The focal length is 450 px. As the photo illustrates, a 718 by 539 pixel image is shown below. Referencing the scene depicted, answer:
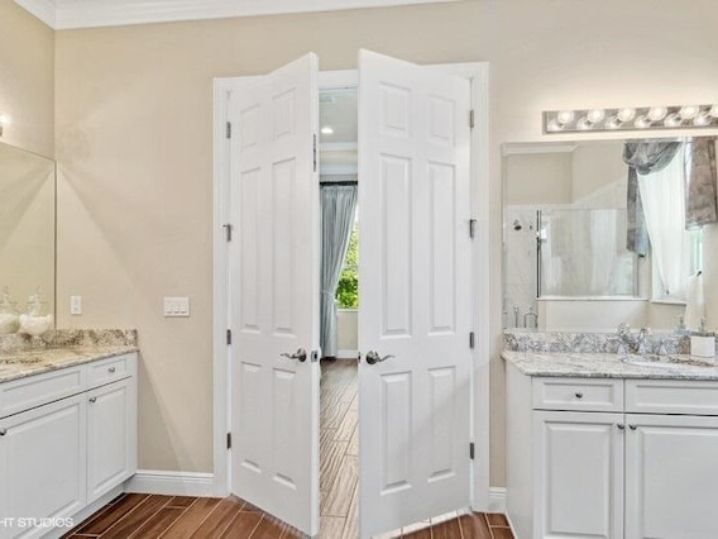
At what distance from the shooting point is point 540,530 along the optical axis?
200 centimetres

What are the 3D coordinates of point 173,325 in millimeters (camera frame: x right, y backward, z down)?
(-1149, -2834, 349)

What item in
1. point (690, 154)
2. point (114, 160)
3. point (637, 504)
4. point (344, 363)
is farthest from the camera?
point (344, 363)

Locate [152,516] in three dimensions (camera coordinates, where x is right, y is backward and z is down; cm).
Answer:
(-115, -255, 138)

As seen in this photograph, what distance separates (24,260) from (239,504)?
1.93 metres

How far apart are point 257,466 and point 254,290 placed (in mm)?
987

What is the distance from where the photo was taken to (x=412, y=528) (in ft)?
7.87

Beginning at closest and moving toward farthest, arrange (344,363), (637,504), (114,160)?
(637,504) < (114,160) < (344,363)

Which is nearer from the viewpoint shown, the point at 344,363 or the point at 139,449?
the point at 139,449

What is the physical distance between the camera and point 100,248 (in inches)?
114

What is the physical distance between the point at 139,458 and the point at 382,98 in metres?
2.60

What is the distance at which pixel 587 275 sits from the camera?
8.32 ft

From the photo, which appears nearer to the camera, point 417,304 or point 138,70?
point 417,304

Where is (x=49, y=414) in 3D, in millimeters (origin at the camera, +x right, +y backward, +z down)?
(-1497, -2224, 702)

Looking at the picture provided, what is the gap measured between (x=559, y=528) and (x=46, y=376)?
97.8 inches

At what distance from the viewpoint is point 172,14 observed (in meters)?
2.83

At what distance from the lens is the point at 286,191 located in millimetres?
2389

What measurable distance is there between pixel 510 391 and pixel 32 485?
7.80ft

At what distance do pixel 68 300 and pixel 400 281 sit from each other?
7.02 feet

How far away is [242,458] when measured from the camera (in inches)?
104

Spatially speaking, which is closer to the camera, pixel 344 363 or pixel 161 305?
pixel 161 305

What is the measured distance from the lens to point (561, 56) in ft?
8.36

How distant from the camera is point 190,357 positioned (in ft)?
9.23
